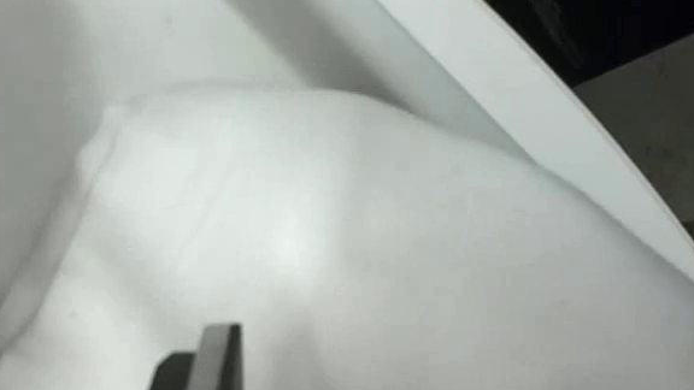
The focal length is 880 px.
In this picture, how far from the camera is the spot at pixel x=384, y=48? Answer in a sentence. The spot at pixel x=384, y=48 sits 228 millimeters from the camera.
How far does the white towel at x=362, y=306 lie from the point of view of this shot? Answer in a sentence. The picture puts the white towel at x=362, y=306 at a depth of 185 millimeters.
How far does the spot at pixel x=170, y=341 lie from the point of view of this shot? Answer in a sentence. From the viewpoint of this photo, the spot at pixel x=170, y=341 is 199 millimeters away.
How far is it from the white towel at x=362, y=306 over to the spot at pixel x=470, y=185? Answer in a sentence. Taking depth into account, the white towel at x=362, y=306 and the spot at pixel x=470, y=185 are 38 millimeters apart.
